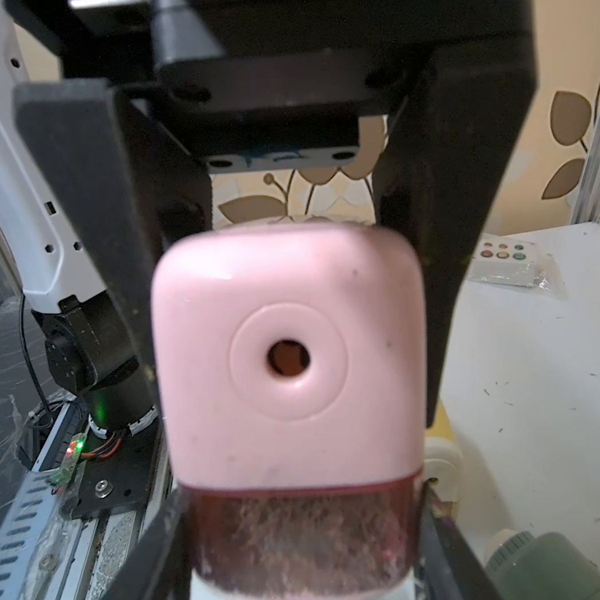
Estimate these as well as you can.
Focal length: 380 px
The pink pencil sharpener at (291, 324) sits 2.1 inches from the gripper's fingertips.
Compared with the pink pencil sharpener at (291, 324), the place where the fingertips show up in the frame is lower.
